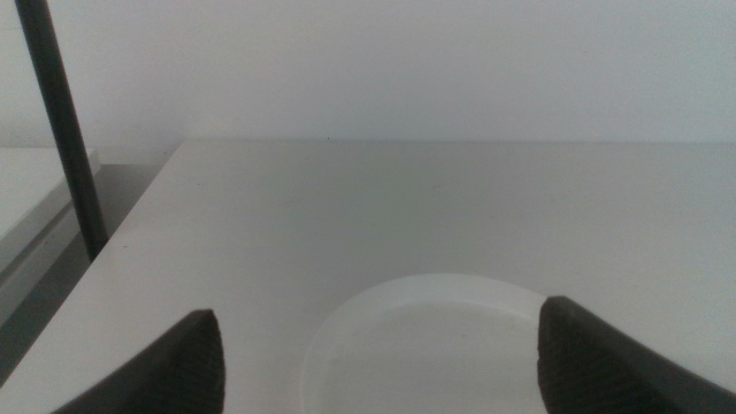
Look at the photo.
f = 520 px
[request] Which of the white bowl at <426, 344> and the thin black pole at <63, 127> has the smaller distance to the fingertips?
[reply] The white bowl is the nearer one.
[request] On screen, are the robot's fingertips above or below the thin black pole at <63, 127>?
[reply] In the photo, the robot's fingertips are below the thin black pole at <63, 127>.
